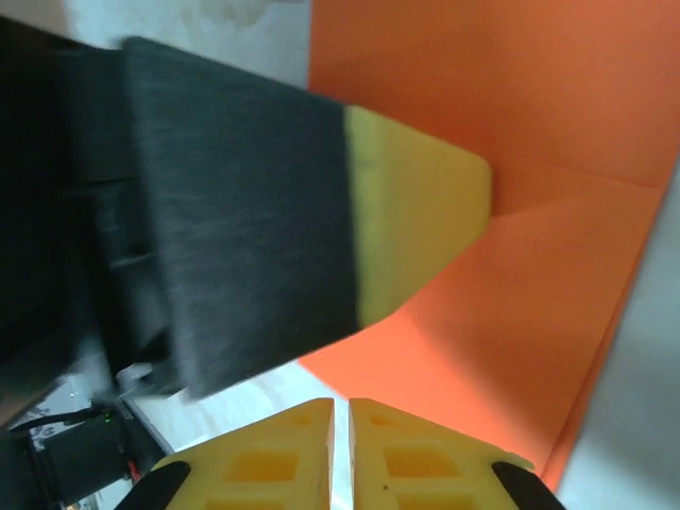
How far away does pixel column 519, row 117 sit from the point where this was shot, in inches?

3.3 in

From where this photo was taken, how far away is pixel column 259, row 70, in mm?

142 mm

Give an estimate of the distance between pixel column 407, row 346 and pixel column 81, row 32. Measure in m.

0.288 m

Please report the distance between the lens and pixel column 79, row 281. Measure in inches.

2.4 in

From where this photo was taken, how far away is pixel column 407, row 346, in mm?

120 mm

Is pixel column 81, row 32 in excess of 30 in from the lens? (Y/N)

N

